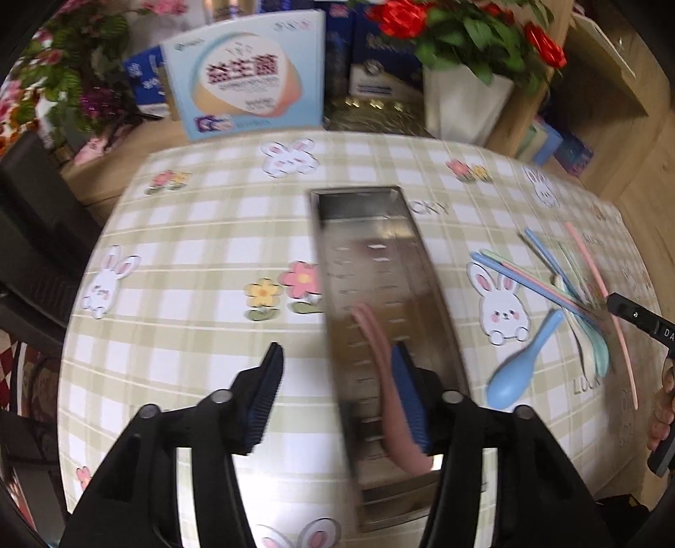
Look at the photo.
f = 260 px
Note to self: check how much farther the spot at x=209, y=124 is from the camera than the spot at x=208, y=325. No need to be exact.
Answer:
18 cm
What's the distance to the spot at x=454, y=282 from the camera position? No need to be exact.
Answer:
24 cm
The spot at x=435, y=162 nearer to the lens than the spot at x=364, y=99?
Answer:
Yep
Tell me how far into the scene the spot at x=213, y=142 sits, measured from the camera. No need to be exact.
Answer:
36 cm
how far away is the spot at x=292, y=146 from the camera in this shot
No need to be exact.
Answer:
35 cm
